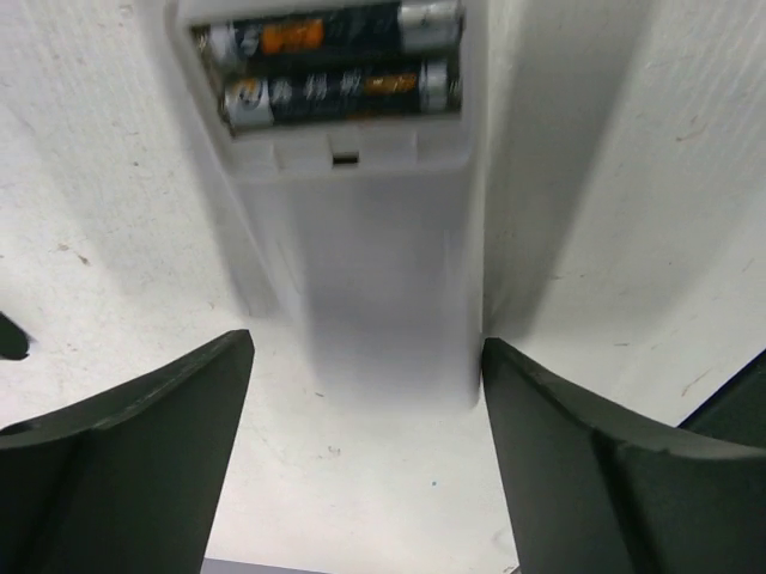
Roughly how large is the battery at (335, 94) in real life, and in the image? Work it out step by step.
Real span: about 4.7 cm
Edge pixels: (222, 105), (459, 83)
Apparent span = sqrt((459 - 222)^2 + (105 - 83)^2) = 238 px
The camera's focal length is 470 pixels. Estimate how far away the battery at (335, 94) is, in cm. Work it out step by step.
Depth = focal length * real span / apparent span = 470 * 4.7 / 238 = 9.3 cm
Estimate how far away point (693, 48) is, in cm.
8.5
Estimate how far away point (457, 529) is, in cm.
30.7
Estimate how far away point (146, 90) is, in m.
0.101
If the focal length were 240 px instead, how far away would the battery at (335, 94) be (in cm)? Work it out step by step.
Depth = focal length * real span / apparent span = 240 * 4.7 / 238 = 4.7 cm
